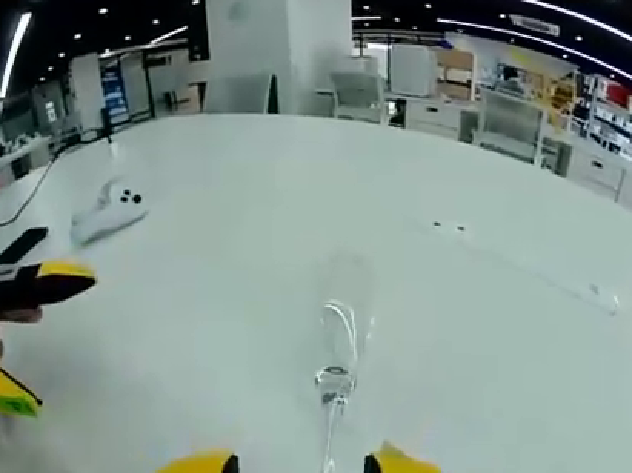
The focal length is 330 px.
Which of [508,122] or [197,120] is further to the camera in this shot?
[508,122]

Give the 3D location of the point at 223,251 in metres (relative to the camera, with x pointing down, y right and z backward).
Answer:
(0.015, -0.106, -0.363)

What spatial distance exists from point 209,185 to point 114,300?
0.311m

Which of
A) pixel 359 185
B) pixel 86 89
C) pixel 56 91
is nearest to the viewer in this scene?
pixel 359 185

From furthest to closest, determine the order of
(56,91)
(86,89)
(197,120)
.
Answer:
(86,89)
(56,91)
(197,120)

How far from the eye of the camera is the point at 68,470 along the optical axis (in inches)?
5.04

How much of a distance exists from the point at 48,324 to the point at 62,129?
6470 millimetres

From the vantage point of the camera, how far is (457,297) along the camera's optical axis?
0.295m

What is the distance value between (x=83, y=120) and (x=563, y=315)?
22.498 feet

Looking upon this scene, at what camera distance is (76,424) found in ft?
0.530

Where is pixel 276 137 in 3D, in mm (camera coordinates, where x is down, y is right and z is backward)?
(-279, -106, -870)

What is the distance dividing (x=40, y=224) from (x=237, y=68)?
272.0 centimetres

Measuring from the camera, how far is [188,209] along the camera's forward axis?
0.469m

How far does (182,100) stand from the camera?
4.776 metres

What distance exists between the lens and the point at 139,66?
448.1cm

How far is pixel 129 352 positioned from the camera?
0.229m

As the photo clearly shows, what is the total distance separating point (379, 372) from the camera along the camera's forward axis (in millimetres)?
220

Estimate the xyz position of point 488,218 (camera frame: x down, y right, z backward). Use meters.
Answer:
(-0.037, 0.263, -0.451)

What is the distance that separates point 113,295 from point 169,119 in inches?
58.97

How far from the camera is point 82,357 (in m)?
0.220

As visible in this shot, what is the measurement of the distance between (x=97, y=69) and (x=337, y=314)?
6797 millimetres

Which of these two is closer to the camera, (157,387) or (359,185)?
(157,387)

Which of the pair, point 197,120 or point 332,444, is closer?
point 332,444
